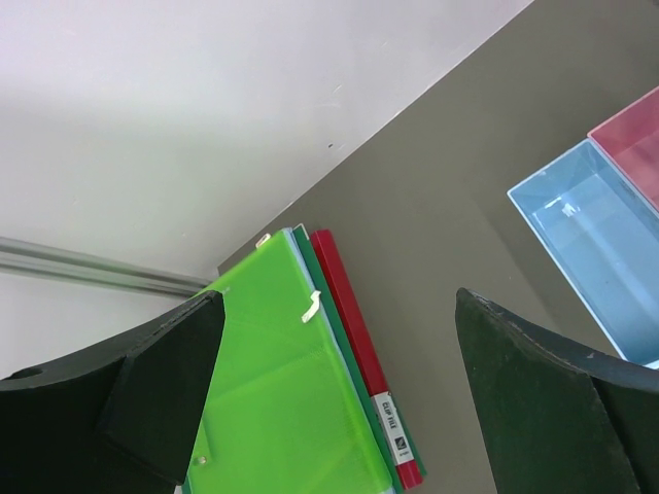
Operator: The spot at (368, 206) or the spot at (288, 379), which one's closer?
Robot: The spot at (288, 379)
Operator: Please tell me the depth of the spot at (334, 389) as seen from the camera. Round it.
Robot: ~42cm
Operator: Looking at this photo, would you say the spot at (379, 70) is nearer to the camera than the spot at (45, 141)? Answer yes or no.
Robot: No
